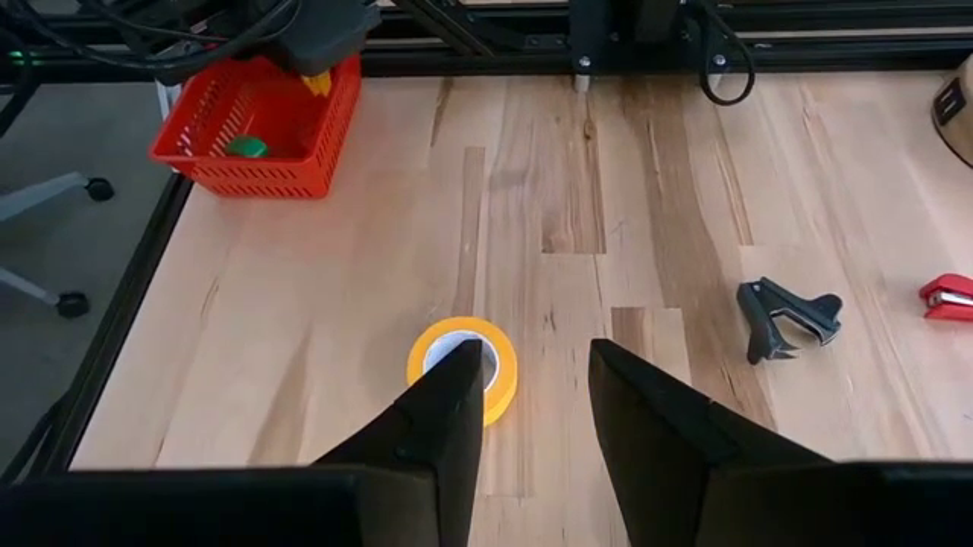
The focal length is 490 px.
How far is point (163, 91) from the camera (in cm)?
37.1
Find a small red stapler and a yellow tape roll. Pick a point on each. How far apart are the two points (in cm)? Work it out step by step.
Small red stapler: pixel (947, 294), depth ≈ 29.4 cm
Yellow tape roll: pixel (458, 328), depth ≈ 28.7 cm
Gap in the image plane ≈ 29.6 cm
Depth gap = 29.4 - 28.7 = 0.7 cm
Total distance = √(gap in the image plane² + depth gap²) = √(29.6² + 0.7²) = 29.6 cm
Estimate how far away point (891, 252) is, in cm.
32.5
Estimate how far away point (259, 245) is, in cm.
35.5
